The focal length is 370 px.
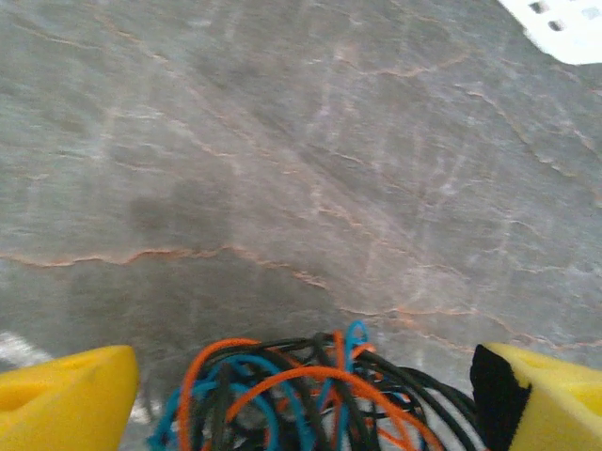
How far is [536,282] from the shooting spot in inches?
6.67

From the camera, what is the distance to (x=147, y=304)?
122 millimetres

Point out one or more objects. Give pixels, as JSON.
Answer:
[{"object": "cables", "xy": [310, 396]}]

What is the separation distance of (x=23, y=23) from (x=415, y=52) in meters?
0.136

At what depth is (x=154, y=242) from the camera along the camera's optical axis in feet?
0.401

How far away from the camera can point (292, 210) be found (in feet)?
0.444

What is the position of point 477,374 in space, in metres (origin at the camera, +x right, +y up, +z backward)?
(0.044, -0.036, -0.090)

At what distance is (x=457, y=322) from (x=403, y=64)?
0.110 m

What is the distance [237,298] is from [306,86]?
8.1cm

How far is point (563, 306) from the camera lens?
6.87 inches

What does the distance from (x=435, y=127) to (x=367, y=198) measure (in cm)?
4.3

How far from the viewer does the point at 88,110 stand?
0.116 meters

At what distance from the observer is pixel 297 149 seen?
0.135 metres

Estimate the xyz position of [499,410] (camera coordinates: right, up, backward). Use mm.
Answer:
(45, -41, -81)

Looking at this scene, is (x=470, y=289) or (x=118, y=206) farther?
(x=470, y=289)

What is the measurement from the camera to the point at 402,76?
0.147 meters

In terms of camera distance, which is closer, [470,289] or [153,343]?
[153,343]

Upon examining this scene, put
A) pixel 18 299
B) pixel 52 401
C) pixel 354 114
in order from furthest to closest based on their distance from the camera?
pixel 354 114
pixel 18 299
pixel 52 401
